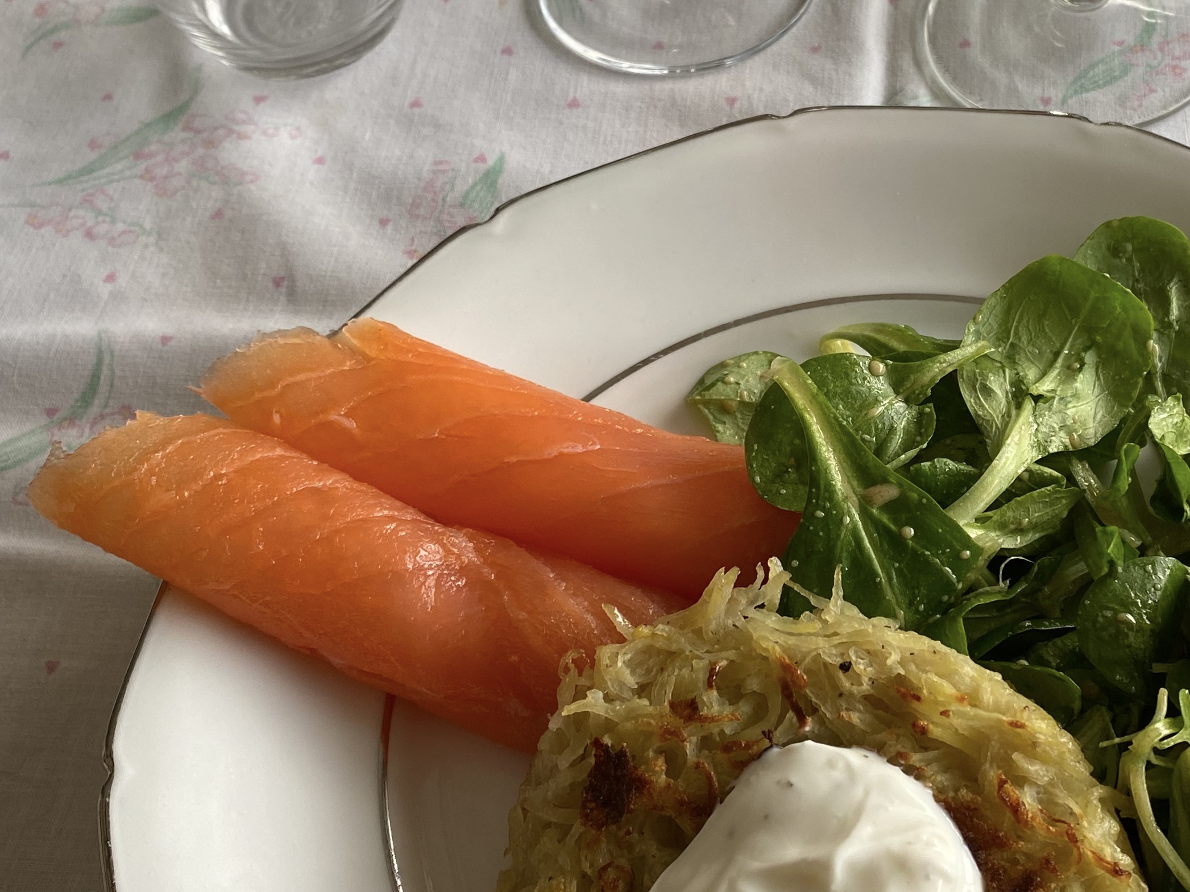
How far from the spot at 1055,471 is the rolled salmon slice at 342,567 (inches)?
Answer:
4.0 in
Based on this photo, what's the distance between the spot at 125,211 and the spot at 650,739 (inches)?
Answer:
6.6 in
The rolled salmon slice at 342,567 is how far from the camera (inches)?
Answer:
13.2 in
How far is the spot at 650,739 from where the picture was taken (inches)?
Answer:
12.3 in
checking depth order, the spot at 125,211 or the spot at 561,891 nearer the camera?
Answer:
the spot at 561,891
the depth at the spot at 1055,471 (inches)?
Answer:
13.7 in
